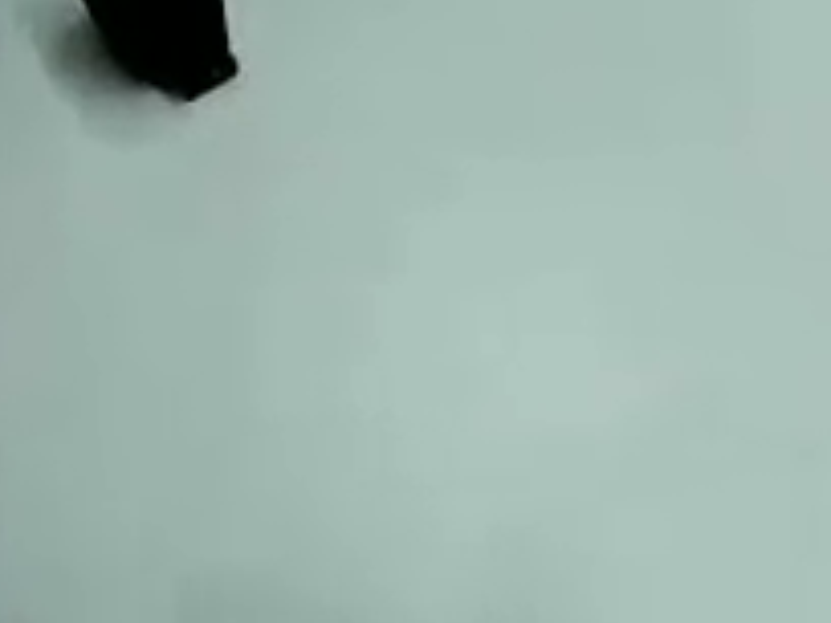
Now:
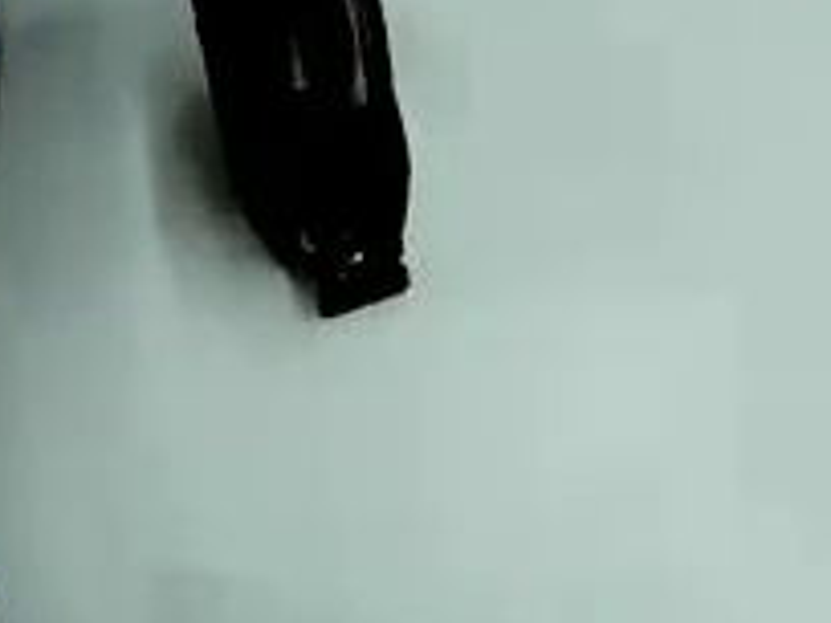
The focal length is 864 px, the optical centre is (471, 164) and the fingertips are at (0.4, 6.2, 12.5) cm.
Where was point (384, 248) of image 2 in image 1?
[216, 47]
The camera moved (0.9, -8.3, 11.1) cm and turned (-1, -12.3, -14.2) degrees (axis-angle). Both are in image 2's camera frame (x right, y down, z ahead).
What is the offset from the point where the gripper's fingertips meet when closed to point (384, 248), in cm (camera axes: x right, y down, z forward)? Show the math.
In image 1: (216, 47)
Lens distortion: small
With the camera's turn undone = (216, 47) rotated by (1, 12.3, 14.2) degrees = (443, 1)
Parallax in y = 1 - 248 = -247 px
Pixels from centre = 1 - 164 = -163 px
Depth = (focal length × move down - pixels from centre × move ahead) / parallax = (864 × (-8.3) - (-163) × 11.1) / (-247) = (-7171.2 - (-1809.3)) / (-247) = -5361.9 / (-247) = 21.7 cm
Right of the camera = (x - centre x) × depth / focal length = (384 - 471) × 21.7 / 864 = -2.2 cm
Down from the camera = (y - centre y) × depth / focal length = (248 - 164) × 21.7 / 864 = 2.1 cm
From the fingertips = (right, down, depth) - fingertips = (-2.2, 2.1, 21.7) - (0.4, 6.2, 12.5) = (-2.6, -4.1, 9.2) cm
Between the fingers? no
